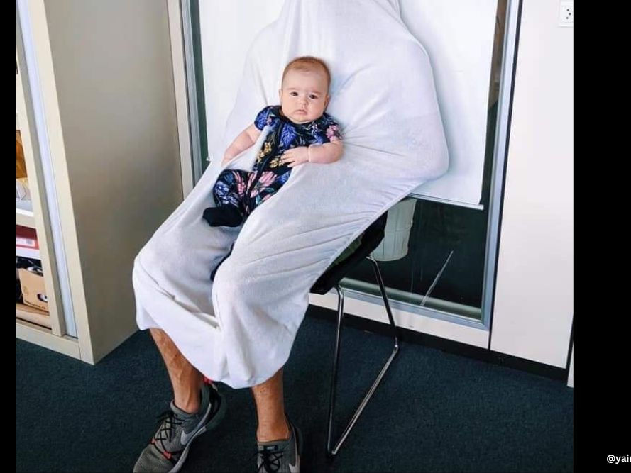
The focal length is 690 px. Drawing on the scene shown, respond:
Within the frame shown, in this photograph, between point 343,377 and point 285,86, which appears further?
point 343,377

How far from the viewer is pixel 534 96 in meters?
1.78

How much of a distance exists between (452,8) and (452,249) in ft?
2.28

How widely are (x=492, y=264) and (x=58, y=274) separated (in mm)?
1298

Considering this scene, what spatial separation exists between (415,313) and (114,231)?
97 cm

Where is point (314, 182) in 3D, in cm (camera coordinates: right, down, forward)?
(0, -13, 164)

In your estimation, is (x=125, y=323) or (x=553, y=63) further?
(x=125, y=323)

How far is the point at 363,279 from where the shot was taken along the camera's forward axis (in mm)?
2270

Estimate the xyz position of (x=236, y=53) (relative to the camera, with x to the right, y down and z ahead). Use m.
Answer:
(-0.24, -0.57, 2.13)

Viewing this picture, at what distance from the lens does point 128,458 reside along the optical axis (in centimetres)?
177

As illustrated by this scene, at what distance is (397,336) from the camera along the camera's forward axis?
2184 mm

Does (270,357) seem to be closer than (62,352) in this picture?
Yes

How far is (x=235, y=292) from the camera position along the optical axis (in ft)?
4.68

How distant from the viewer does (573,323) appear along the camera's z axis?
1952 mm

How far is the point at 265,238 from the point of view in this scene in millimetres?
1529

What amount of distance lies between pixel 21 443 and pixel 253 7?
1387mm

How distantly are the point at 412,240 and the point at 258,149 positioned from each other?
61cm

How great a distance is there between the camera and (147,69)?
2.12 m

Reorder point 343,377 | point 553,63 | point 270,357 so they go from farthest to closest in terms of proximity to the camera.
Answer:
1. point 343,377
2. point 553,63
3. point 270,357

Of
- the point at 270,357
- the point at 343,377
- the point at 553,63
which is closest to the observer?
the point at 270,357

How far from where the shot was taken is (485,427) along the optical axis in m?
1.86

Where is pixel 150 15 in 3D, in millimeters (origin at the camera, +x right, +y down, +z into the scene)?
(-504, -675, 2093)

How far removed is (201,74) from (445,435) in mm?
1329
